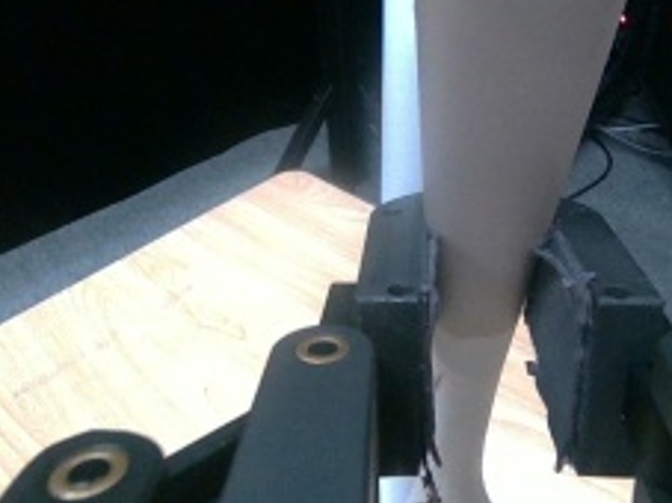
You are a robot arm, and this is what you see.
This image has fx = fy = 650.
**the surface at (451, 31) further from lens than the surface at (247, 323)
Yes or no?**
no

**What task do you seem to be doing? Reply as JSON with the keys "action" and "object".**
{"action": "gripping or holding", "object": "pale, smooth, tapering item"}

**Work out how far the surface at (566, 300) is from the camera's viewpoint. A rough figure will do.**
3 inches

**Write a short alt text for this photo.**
Robot gripper around a pale, tapering object

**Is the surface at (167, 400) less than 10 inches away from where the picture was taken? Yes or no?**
no

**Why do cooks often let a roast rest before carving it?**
Resting helps the meat hold on to more of its juices when it is cut.

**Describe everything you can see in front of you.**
Two dark gripper jaws with worn, ragged pads are on either side of a pale, smooth object that narrows towards the bottom. Below is a light wood-grain surface with a rounded corner, and beyond it there is grey flooring and a very dark area. Some cables and a small red light show at the right.

